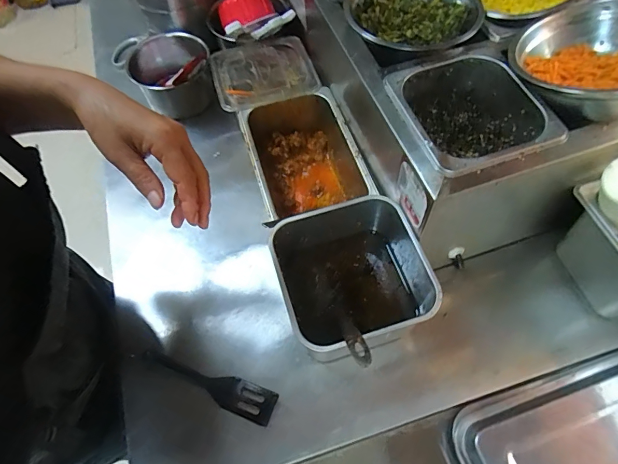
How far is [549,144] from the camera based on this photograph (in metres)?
0.459

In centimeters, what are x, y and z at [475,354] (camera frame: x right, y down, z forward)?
(23.3, 17.2, 57.5)

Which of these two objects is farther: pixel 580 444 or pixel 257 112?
pixel 257 112

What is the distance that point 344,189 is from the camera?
0.703 metres

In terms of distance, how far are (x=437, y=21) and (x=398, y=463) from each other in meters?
0.615

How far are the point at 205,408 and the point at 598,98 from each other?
598 millimetres

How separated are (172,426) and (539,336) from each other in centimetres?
52.1

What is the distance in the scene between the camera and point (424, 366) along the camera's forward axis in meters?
0.569

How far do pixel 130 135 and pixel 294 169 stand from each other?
0.401m

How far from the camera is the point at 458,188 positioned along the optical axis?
0.438m

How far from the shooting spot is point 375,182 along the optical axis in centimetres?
60.8

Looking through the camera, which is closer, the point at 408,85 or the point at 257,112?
the point at 408,85

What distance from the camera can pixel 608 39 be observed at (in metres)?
0.527

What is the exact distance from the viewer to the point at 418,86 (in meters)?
0.536

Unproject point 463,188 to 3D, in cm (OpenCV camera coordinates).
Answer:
(16.5, -4.7, 44.0)

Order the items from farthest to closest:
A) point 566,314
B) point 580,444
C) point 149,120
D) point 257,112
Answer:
1. point 257,112
2. point 566,314
3. point 580,444
4. point 149,120

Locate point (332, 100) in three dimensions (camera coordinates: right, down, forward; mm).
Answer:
(39, -221, 693)

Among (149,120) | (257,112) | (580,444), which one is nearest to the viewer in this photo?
(149,120)

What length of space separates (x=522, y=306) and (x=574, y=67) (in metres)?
0.332

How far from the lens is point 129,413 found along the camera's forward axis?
1.802 feet

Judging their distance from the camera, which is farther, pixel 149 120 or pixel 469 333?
pixel 469 333

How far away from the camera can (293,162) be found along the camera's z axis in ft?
2.370

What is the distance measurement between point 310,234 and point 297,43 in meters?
0.395
